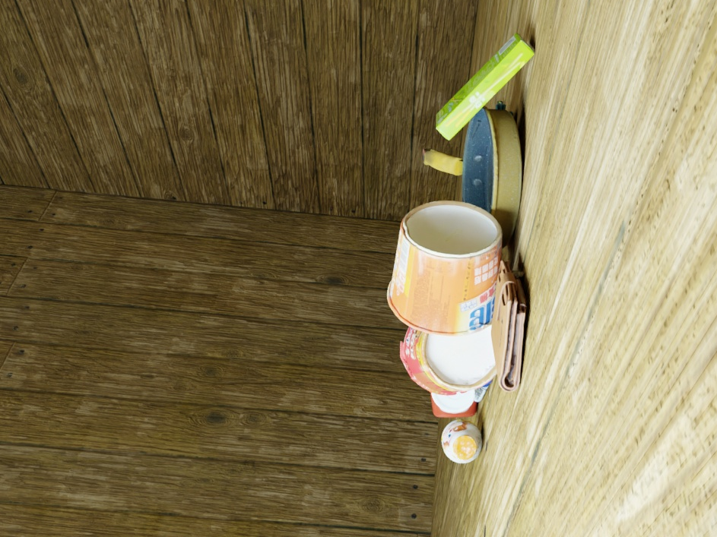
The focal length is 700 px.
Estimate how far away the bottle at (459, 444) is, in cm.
107.1
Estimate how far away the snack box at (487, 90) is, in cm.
92.3
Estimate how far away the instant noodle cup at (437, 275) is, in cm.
85.9
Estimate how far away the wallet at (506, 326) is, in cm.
77.9
